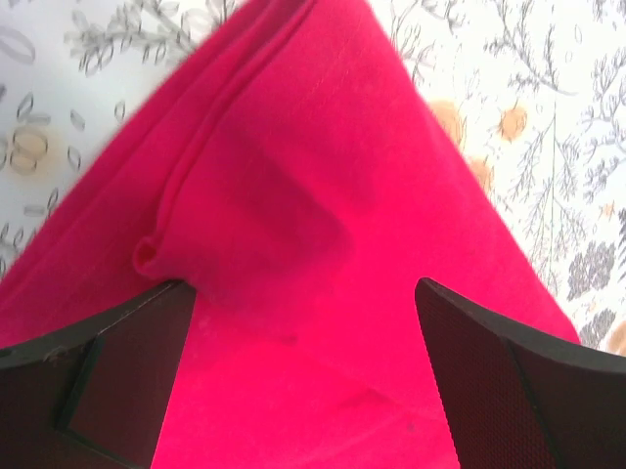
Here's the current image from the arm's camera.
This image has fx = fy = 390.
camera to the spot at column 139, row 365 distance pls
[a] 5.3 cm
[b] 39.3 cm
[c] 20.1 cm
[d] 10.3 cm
[d] 10.3 cm
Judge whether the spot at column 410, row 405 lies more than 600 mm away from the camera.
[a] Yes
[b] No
[b] No
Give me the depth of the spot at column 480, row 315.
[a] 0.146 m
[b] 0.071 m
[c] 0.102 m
[c] 0.102 m
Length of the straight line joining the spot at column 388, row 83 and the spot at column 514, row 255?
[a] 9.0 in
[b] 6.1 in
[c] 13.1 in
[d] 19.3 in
[b] 6.1 in
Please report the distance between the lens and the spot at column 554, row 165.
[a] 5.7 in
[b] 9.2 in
[b] 9.2 in
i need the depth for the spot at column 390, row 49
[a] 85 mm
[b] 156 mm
[b] 156 mm
